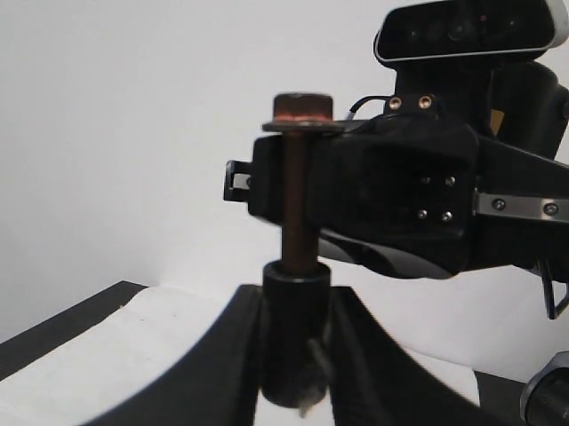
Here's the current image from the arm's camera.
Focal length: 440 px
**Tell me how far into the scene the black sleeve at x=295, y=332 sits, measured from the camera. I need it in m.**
0.104 metres.

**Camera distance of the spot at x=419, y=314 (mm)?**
685 millimetres.

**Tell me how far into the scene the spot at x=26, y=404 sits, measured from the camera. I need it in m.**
0.518 metres.

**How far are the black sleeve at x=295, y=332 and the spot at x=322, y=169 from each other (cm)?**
3.9 centimetres.

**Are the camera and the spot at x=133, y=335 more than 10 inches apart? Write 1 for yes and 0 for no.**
1

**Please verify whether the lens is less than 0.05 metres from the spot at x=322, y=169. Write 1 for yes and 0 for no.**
0

